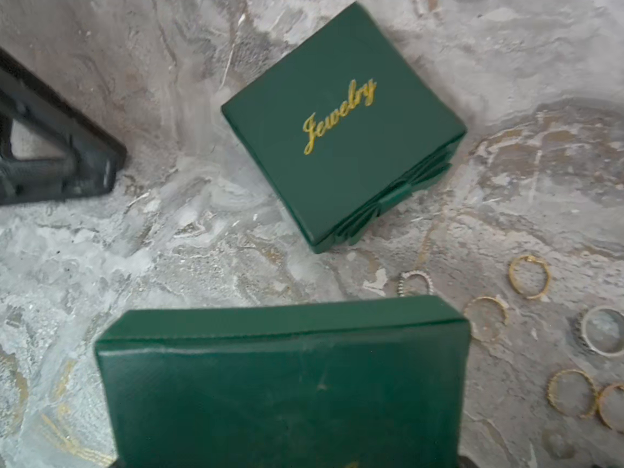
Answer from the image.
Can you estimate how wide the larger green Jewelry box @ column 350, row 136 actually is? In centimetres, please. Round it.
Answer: 8 cm
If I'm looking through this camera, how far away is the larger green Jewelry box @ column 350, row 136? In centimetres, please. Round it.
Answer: 17 cm, roughly.
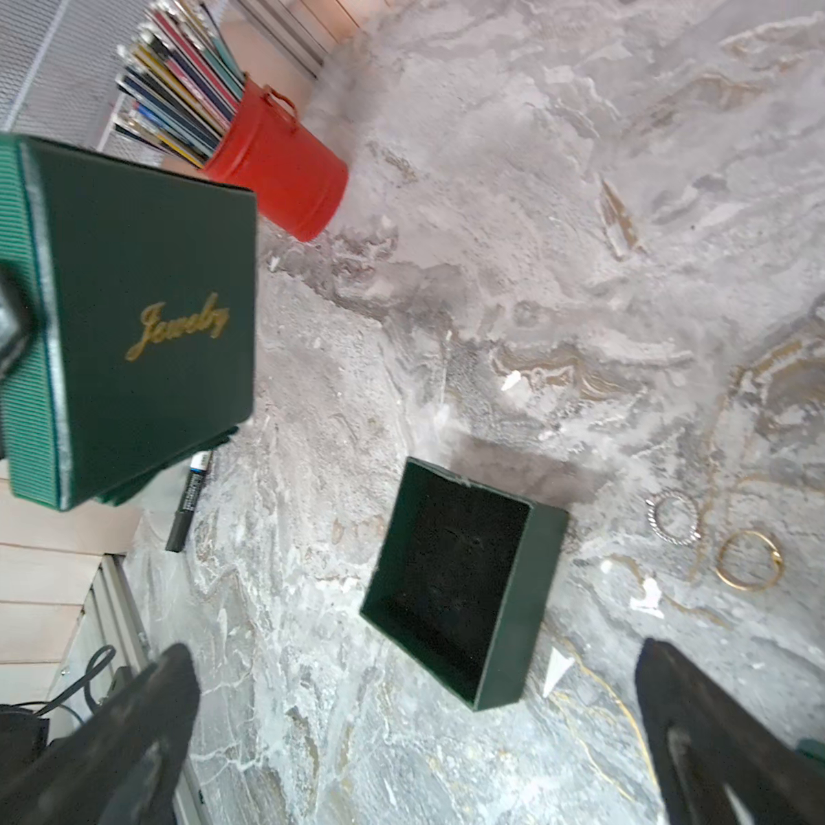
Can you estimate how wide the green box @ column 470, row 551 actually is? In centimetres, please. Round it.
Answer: 9 cm
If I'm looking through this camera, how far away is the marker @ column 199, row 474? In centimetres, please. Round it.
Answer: 49 cm, roughly.
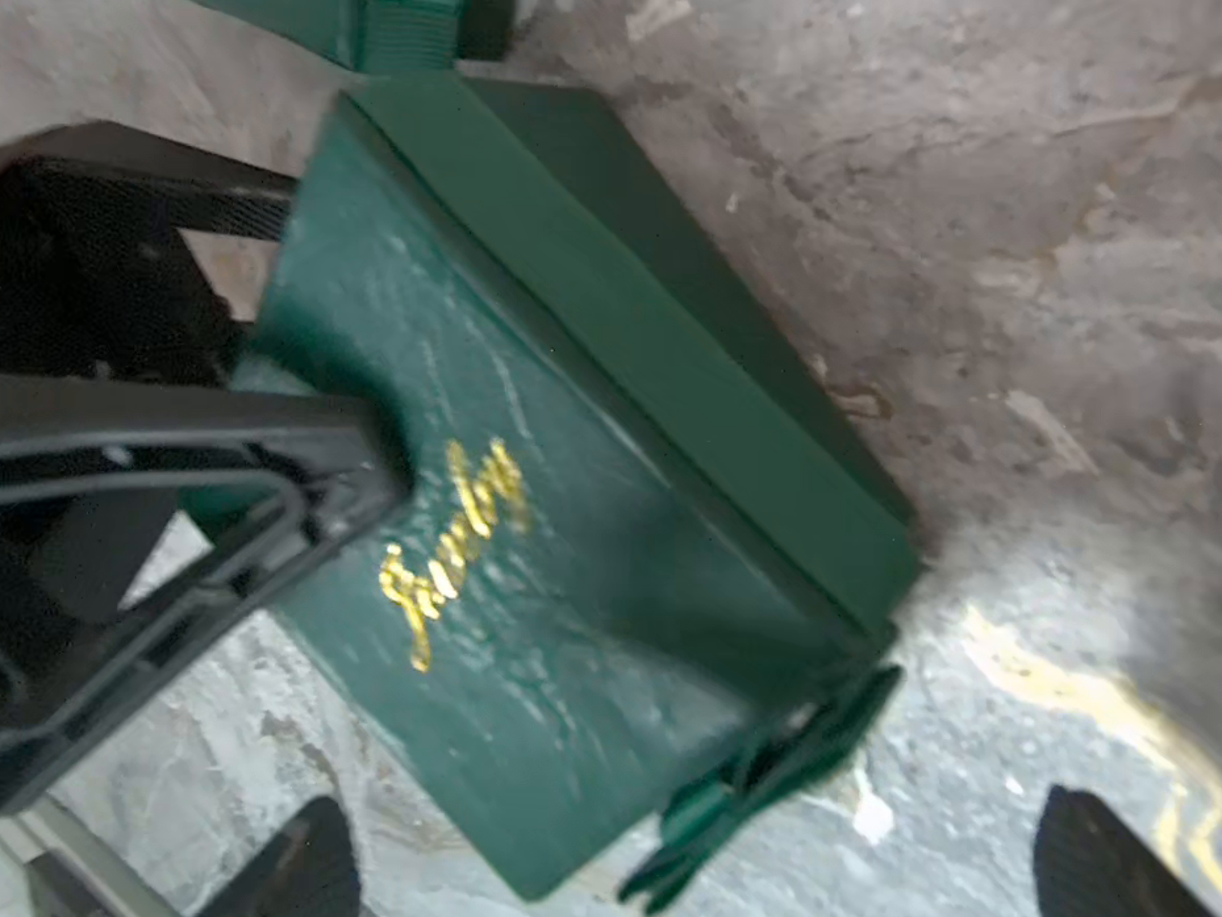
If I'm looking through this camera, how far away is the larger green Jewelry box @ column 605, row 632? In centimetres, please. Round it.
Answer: 11 cm, roughly.
